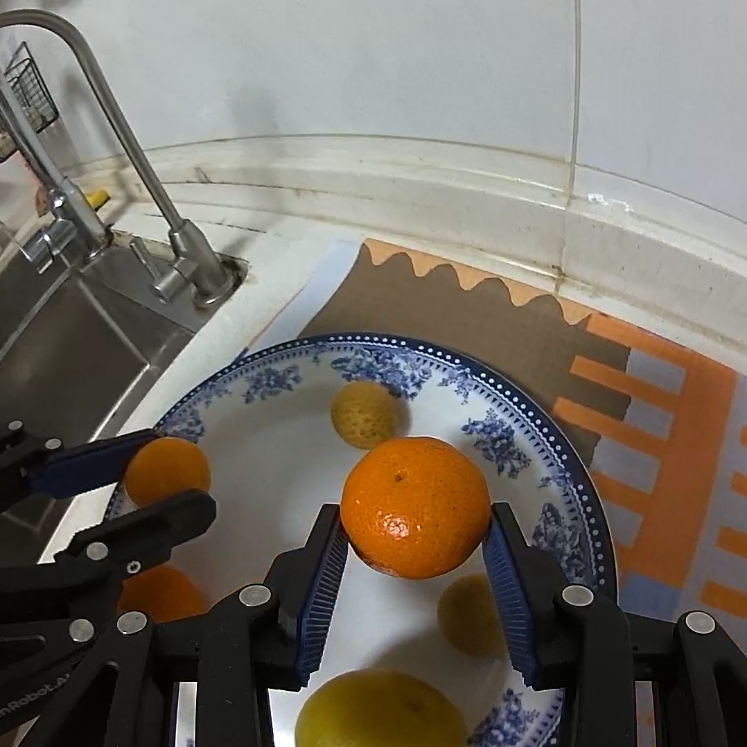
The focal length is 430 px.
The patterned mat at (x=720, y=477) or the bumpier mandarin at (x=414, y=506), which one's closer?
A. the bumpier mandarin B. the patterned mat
A
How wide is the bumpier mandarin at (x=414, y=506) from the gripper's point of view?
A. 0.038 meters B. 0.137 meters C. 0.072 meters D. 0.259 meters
A
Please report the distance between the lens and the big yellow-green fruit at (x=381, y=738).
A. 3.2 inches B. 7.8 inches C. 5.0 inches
A
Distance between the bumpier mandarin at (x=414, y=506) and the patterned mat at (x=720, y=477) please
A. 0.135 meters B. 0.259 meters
A
